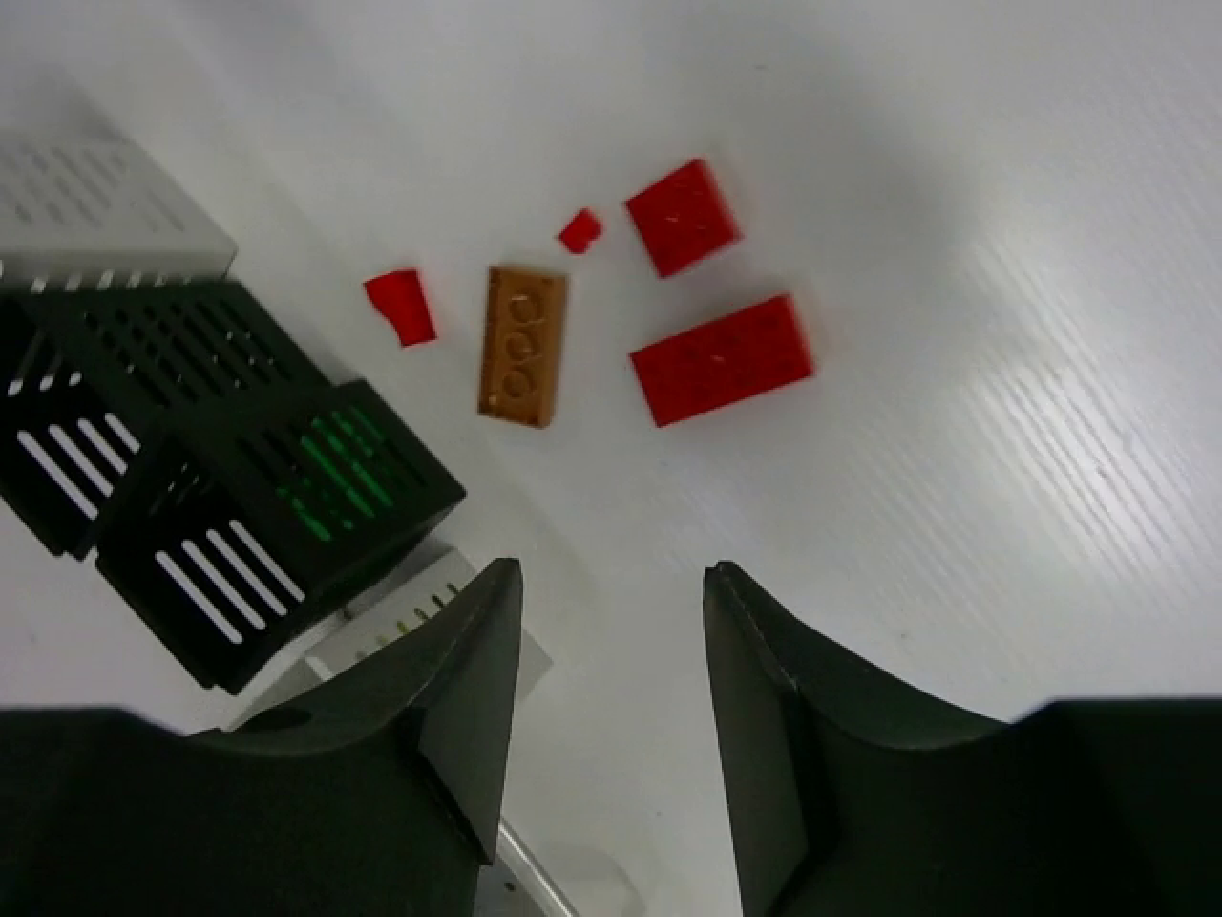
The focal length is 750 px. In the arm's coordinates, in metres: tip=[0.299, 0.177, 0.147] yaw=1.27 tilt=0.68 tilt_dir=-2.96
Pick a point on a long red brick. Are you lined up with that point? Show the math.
Long red brick: at (720, 356)
Where the gripper would land if it went straight down: (760, 419)
Gap right in the image ≈ -0.012 m
Gap up in the image ≈ 0.027 m
Image right, in the arm's axes = (cos(yaw), sin(yaw)) = (cos(1.27), sin(1.27)) = (0.296, 0.955)
Image up, in the arm's axes = (-sin(yaw), cos(yaw)) = (-0.955, 0.296)
Move = gap right · image right + gap up · image up = -0.012 · (0.296, 0.955) + 0.027 · (-0.955, 0.296) = (-0.029, -0.003) m
Target = tip + move = (0.299, 0.177) + (-0.029, -0.003) = (0.270, 0.174) m
Distance to move = √((-0.029)² + (-0.003)²) = 0.029 m
Lined up (within 0.02 m)? 0.029 ≥ 0.02, so no
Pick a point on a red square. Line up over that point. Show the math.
Red square: at (682, 216)
Where the gripper would land if it went straight down: (760, 419)
Gap right in the image ≈ -0.028 m
Gap up in the image ≈ 0.076 m
Image right, in the arm's axes = (cos(yaw), sin(yaw)) = (cos(1.27), sin(1.27)) = (0.296, 0.955)
Image up, in the arm's axes = (-sin(yaw), cos(yaw)) = (-0.955, 0.296)
Move = gap right · image right + gap up · image up = -0.028 · (0.296, 0.955) + 0.076 · (-0.955, 0.296) = (-0.081, -0.004) m
Target = tip + move = (0.299, 0.177) + (-0.081, -0.004) = (0.218, 0.173) m
Distance to move = √((-0.081)² + (-0.004)²) = 0.081 m
Lined up already (within 0.02 m)? 0.081 ≥ 0.02, so no
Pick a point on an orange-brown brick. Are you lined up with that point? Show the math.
Orange-brown brick: at (524, 346)
Where the gripper would land if it went straight down: (760, 419)
Gap right in the image ≈ -0.098 m
Gap up in the image ≈ 0.026 m
Image right, in the arm's axes = (cos(yaw), sin(yaw)) = (cos(1.27), sin(1.27)) = (0.296, 0.955)
Image up, in the arm's axes = (-sin(yaw), cos(yaw)) = (-0.955, 0.296)
Move = gap right · image right + gap up · image up = -0.098 · (0.296, 0.955) + 0.026 · (-0.955, 0.296) = (-0.054, -0.086) m
Target = tip + move = (0.299, 0.177) + (-0.054, -0.086) = (0.245, 0.091) m
Distance to move = √((-0.054)² + (-0.086)²) = 0.102 m
Lined up (within 0.02 m)? 0.102 ≥ 0.02, so no
